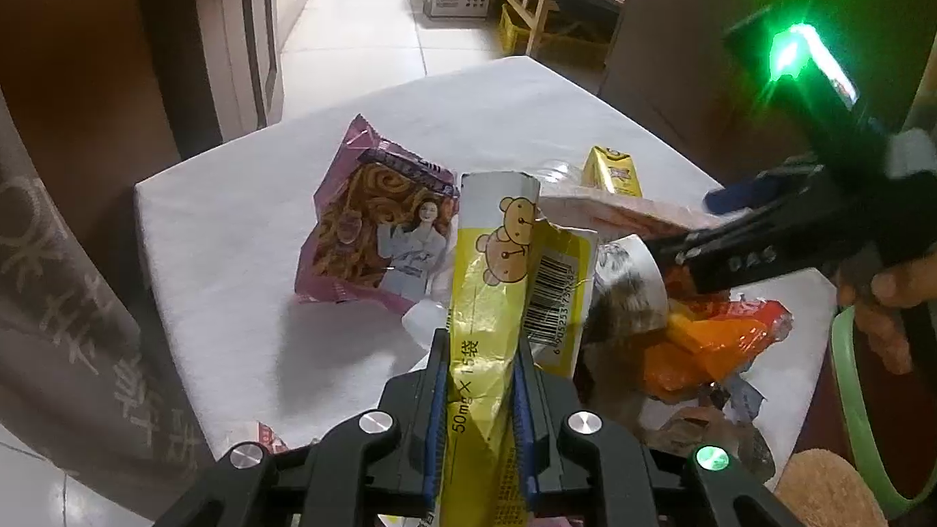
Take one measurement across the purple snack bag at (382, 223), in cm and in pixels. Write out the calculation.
Real size ≈ 10.2 cm
Edge pixels: (363, 300), (402, 147)
Apparent size = √((402 − 363)² + (300 − 147)²) = 158 px
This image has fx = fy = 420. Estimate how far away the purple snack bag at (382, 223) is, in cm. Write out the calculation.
Distance = focal length × real size ÷ apparent size = 420 × 10.2 ÷ 158 = 27.1 cm
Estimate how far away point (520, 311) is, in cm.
10.8
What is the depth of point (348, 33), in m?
1.604
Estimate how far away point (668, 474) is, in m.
0.068
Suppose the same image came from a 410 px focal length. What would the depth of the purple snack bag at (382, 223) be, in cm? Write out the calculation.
Distance = focal length × real size ÷ apparent size = 410 × 10.2 ÷ 158 = 26.5 cm
